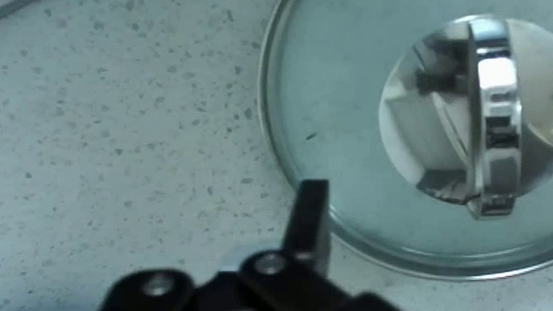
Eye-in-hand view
What's the depth of the spot at x=55, y=73 in this frame?
a. 73.3 cm
b. 15.7 cm
c. 43.9 cm
d. 26.3 cm
Answer:
d
Find the real distance, not the image one, between the spot at x=550, y=153 and the lid located at x=437, y=93.
a. 10.2 cm
b. 5.6 cm
Answer:
b
How far is it from the spot at x=352, y=302 over to the arched steel handle located at x=497, y=111?
a. 5.5 cm
b. 11.4 cm
c. 23.7 cm
d. 2.7 cm
Answer:
b
What's the distance from my viewpoint to the lid located at x=437, y=93?
a. 24.7 cm
b. 182.0 cm
c. 48.1 cm
d. 93.5 cm
Answer:
a
Would the spot at x=352, y=302 be more than 6 cm from the camera in this shot?
a. No
b. Yes
Answer:
b
